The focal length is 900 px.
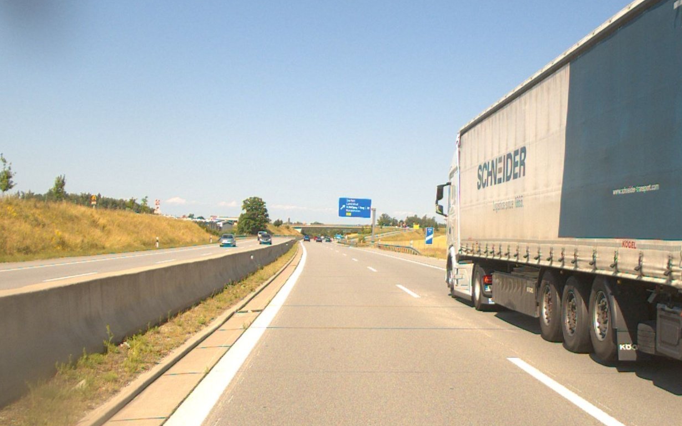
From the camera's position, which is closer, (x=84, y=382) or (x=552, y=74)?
(x=84, y=382)

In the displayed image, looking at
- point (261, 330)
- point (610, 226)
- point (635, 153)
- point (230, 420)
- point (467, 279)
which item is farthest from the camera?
point (467, 279)

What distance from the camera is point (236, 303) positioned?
20.3 meters

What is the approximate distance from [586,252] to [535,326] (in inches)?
168

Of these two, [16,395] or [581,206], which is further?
[581,206]

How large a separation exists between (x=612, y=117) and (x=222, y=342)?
251 inches

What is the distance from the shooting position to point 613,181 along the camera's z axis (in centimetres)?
1055

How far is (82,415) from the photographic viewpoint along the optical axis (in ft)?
24.4

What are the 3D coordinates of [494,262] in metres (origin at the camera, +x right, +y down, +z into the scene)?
(3.12, 0.96, 18.10)

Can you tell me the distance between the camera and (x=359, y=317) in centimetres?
1718

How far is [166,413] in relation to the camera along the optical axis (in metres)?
7.97

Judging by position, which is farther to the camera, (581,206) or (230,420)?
(581,206)

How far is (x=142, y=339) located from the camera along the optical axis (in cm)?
1241

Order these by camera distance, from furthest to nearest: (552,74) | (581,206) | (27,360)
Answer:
(552,74)
(581,206)
(27,360)

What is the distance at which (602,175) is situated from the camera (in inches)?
431

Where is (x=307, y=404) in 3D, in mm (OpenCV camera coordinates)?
(-304, 1677, 8228)

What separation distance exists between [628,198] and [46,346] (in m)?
6.41

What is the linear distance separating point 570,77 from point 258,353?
557cm

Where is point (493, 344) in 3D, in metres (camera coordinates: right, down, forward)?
(2.21, 1.82, 12.94)

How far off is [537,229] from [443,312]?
4.75 metres

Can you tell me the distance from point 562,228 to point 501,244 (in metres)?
4.13

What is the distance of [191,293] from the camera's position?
60.7 feet

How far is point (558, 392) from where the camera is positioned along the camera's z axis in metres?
8.86
